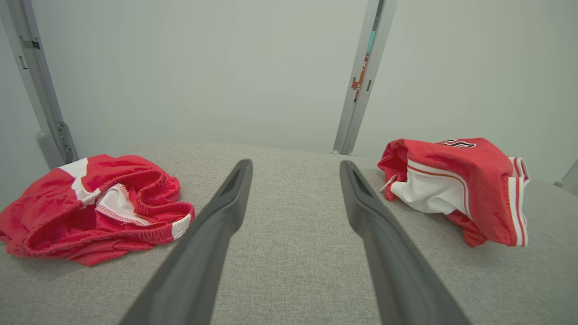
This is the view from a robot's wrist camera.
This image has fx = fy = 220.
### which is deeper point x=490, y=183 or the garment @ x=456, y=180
the garment @ x=456, y=180

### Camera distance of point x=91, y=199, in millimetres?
~226mm

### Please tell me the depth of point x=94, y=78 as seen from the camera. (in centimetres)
~67cm

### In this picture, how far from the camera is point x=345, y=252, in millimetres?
~249mm

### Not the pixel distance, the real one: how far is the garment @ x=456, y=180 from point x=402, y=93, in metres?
~0.52m

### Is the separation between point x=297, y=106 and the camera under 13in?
no

